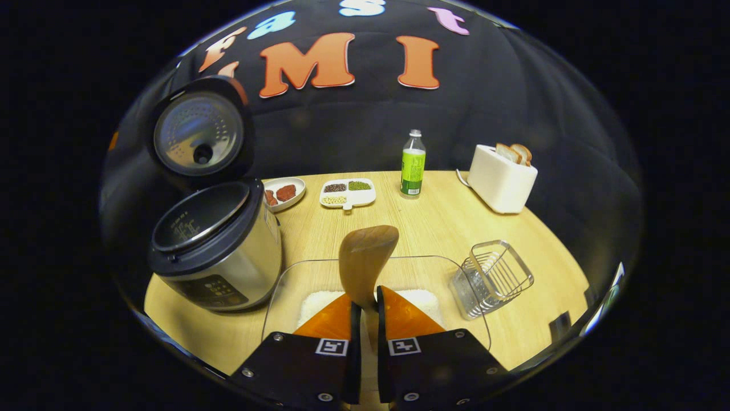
Seen from the camera, which is farther off, pixel 334,248 or the rice cooker @ 214,250?
pixel 334,248

Who's farther from the camera here, pixel 262,237 or pixel 510,190?
pixel 510,190

Quick check: how far is the rice cooker @ 214,250 from pixel 256,157?
659mm

Using depth, how far is pixel 240,176 from pixel 334,248?
238mm

What depth would a depth sensor at the camera report for pixel 232,285?
155mm

Is pixel 256,157 more in the foreground than pixel 400,86? Return a boolean.
false

